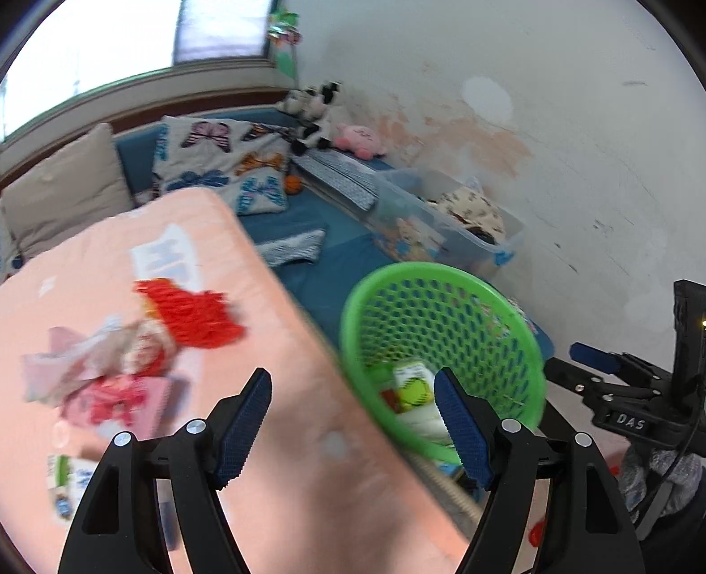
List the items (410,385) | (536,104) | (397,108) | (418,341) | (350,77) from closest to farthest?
1. (410,385)
2. (418,341)
3. (536,104)
4. (397,108)
5. (350,77)

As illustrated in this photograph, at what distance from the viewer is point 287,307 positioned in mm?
288

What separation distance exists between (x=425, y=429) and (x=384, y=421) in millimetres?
146

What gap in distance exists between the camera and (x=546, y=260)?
0.722 meters

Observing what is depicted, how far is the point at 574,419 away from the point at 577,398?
4.37 inches

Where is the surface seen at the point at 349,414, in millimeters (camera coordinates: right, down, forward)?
(-3, 105, 211)

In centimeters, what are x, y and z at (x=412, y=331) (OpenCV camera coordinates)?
(10.0, 7.5, 45.2)

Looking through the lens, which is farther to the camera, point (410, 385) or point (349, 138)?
point (349, 138)

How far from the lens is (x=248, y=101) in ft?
3.868

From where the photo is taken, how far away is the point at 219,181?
92.3 cm

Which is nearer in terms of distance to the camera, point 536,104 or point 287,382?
point 287,382

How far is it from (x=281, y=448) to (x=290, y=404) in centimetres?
3.9

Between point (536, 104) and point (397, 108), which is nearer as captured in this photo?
point (536, 104)

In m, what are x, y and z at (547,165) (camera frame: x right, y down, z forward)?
(0.577, -0.369, 0.613)

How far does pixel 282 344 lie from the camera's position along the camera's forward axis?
248mm

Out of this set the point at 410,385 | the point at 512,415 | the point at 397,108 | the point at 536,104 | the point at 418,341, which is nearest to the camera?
the point at 512,415

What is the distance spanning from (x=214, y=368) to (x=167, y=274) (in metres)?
0.158

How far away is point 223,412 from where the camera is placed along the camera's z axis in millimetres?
75

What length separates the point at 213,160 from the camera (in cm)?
89.8

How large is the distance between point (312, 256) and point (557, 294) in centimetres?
79.7

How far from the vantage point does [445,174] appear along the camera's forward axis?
0.912m

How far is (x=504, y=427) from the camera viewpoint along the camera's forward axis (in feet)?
0.217

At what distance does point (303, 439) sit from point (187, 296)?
15.2 centimetres
